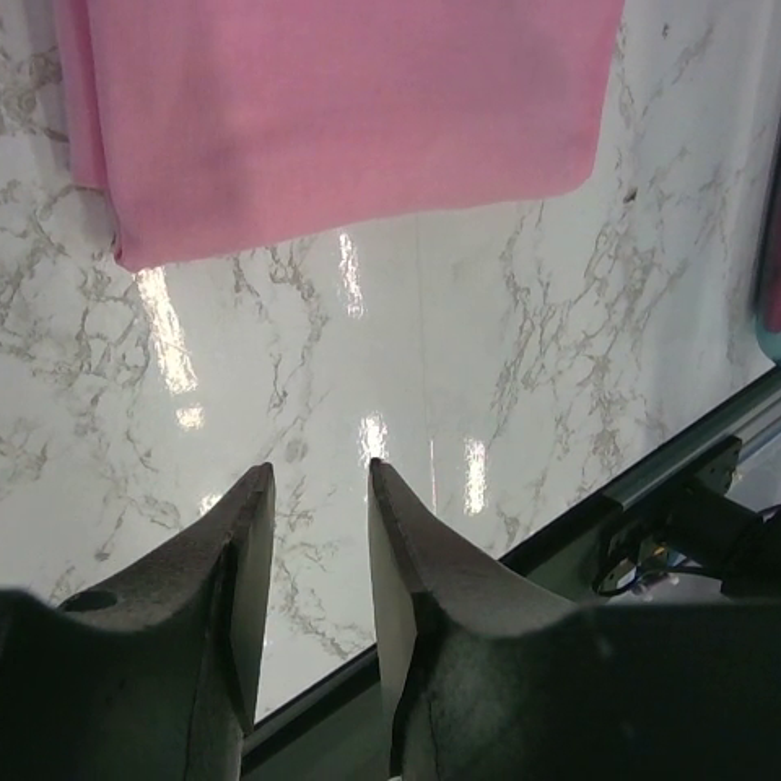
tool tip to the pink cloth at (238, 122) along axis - 12 cm.
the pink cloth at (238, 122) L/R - Left.
